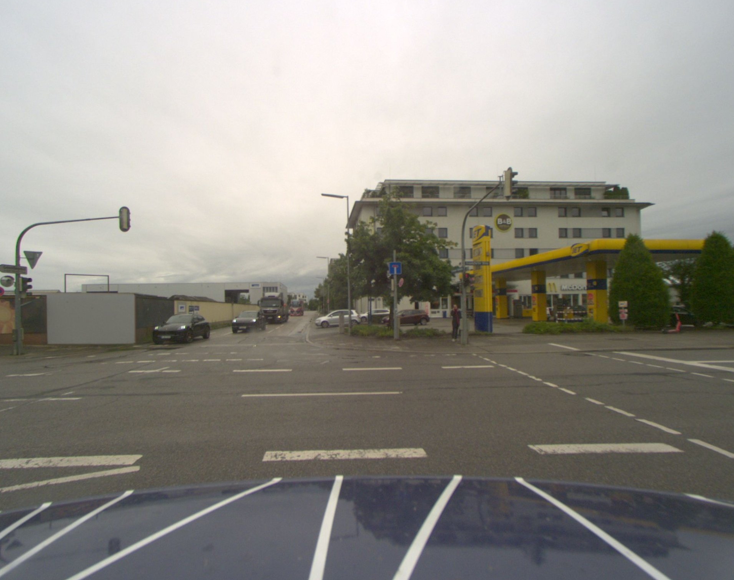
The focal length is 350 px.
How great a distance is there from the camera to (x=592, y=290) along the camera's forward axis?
26981mm

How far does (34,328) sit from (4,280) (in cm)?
371

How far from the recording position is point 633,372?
9.94 m

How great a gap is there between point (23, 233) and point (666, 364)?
76.9 ft

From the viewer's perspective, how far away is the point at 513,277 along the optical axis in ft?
136

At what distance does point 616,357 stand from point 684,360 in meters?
1.72

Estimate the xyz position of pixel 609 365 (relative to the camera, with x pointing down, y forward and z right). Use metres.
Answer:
(2.30, 11.20, 7.30)

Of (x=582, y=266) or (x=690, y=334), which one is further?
(x=582, y=266)

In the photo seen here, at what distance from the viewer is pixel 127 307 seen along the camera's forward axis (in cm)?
1805

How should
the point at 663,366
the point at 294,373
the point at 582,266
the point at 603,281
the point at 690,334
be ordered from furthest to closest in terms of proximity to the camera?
the point at 582,266 → the point at 603,281 → the point at 690,334 → the point at 663,366 → the point at 294,373

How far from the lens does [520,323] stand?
1240 inches

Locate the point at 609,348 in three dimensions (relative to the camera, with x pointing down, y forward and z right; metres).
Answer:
(2.39, 14.87, 9.68)

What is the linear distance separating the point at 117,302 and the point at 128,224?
557 centimetres

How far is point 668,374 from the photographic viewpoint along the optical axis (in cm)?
956

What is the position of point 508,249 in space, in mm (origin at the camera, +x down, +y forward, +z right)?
(-5158, 47641, 18223)

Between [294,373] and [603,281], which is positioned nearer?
[294,373]

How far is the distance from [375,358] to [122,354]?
1121 cm

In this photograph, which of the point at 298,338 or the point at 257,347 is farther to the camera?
the point at 298,338

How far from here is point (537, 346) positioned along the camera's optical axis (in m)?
15.5

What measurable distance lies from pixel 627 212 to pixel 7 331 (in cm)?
6350

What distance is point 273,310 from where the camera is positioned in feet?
129

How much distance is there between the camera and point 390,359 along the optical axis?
12653 millimetres

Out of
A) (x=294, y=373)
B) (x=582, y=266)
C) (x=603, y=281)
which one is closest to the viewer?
(x=294, y=373)
